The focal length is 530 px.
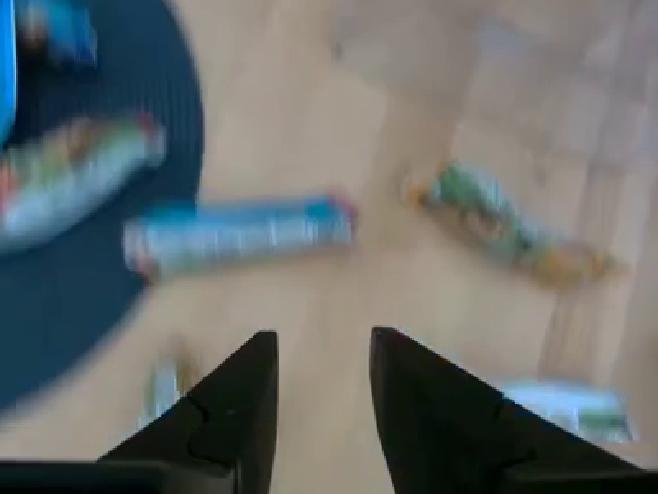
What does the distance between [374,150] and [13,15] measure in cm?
22.8

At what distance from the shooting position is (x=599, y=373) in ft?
1.163

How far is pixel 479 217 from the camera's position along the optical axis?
0.328m

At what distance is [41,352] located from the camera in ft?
0.882

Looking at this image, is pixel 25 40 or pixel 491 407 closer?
pixel 491 407

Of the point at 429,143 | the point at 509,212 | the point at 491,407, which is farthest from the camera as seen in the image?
the point at 429,143

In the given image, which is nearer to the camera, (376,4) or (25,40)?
(25,40)

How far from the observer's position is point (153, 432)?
6.1cm

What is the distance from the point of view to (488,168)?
0.369 meters

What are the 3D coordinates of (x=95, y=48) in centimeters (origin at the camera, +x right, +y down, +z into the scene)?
(-14.5, -12.4, 31.6)

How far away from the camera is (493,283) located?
0.350 metres

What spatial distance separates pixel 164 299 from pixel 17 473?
0.274 m

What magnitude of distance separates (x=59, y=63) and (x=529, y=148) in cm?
31.0

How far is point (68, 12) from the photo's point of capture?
29.5cm

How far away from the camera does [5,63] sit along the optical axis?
273 millimetres

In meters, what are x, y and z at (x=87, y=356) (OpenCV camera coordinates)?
(-0.133, 0.061, 0.276)

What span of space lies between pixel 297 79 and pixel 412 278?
14.8cm

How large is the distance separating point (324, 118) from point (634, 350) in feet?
0.813

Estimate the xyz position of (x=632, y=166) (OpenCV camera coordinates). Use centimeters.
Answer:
(20.8, -5.5, 39.8)

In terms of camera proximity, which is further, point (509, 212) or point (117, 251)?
point (509, 212)

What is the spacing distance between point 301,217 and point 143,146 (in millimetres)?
98

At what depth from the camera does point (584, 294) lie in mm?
364

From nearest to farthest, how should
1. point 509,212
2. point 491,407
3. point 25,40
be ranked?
1. point 491,407
2. point 25,40
3. point 509,212
